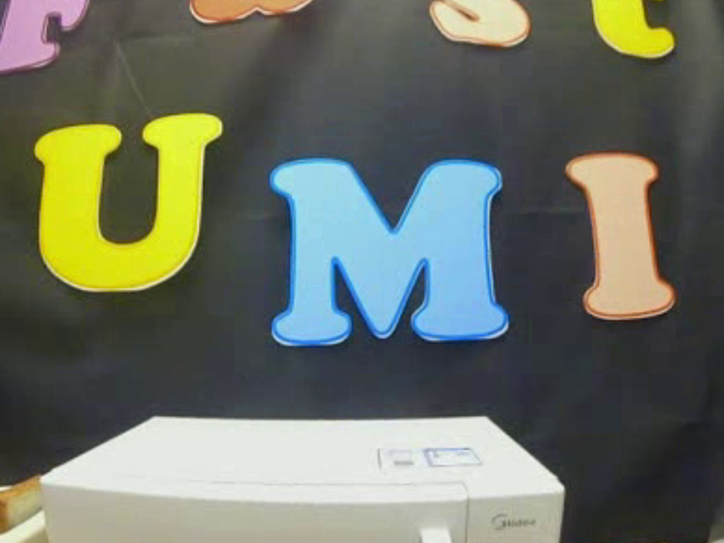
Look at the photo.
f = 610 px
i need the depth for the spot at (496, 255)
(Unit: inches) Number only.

34.2

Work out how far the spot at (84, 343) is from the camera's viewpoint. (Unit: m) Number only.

0.836

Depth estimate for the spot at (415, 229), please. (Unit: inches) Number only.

34.5

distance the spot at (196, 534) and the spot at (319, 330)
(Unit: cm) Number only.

49.9

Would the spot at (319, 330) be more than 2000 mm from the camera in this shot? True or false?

false

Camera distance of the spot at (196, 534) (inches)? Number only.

14.6

